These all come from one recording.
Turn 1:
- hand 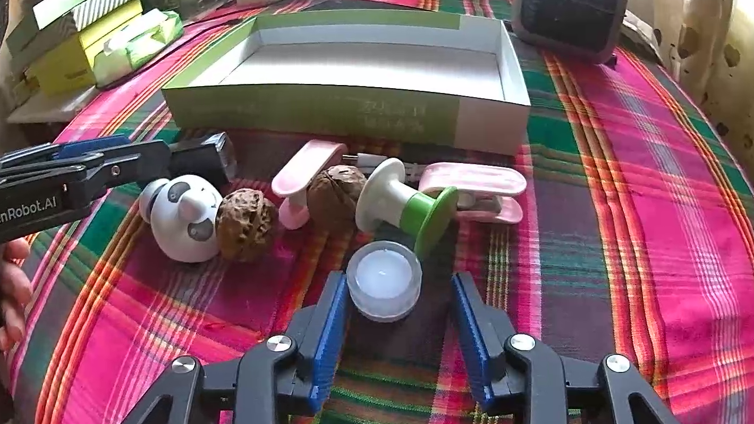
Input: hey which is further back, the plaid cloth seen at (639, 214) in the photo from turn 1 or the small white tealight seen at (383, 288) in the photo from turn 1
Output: plaid cloth
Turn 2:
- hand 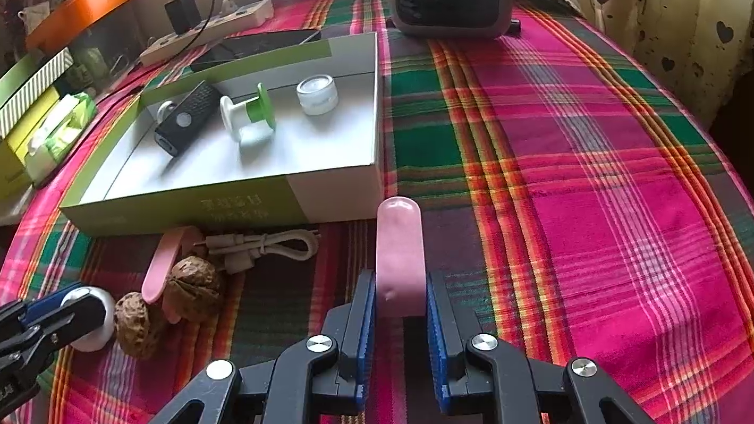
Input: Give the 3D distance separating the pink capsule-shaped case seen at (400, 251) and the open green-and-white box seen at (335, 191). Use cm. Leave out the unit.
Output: 4.1
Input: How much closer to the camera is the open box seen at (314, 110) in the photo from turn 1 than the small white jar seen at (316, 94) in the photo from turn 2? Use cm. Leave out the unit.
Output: 3.0
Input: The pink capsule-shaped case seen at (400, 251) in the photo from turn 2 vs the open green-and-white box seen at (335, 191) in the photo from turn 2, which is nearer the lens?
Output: pink capsule-shaped case
